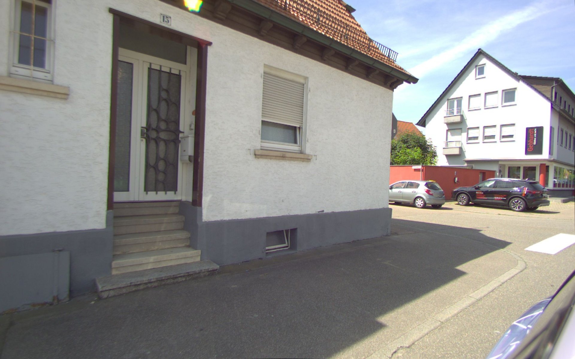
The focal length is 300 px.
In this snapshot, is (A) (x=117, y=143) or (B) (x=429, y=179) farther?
(B) (x=429, y=179)

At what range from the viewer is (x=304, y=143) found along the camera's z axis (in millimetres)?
5596

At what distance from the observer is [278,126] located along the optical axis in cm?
552

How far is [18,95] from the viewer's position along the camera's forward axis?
118 inches

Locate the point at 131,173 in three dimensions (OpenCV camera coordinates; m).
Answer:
(-2.22, -0.04, 4.33)

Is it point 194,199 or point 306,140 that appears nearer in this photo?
point 194,199

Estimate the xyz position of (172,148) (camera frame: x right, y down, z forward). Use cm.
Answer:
(-176, -43, 472)

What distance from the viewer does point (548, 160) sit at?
22.0 m

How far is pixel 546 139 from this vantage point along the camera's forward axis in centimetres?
2191

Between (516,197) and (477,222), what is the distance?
7708 millimetres

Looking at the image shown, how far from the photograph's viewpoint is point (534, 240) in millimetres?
7269

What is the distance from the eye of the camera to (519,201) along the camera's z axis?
15.3m

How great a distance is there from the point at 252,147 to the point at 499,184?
1674 centimetres

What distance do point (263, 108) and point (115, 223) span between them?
2.76 metres

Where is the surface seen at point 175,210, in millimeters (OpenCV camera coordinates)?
(-1735, 531, 4775)

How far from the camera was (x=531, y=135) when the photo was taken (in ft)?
74.3

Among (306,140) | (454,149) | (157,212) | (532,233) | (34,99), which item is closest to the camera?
(34,99)

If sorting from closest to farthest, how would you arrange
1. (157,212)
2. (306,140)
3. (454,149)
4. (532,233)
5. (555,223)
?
(157,212), (306,140), (532,233), (555,223), (454,149)

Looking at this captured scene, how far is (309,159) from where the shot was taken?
556 centimetres

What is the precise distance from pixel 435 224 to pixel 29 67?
32.7ft

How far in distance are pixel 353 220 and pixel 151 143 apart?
13.7ft

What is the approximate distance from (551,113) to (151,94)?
2786cm

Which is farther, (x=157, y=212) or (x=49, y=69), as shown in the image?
(x=157, y=212)
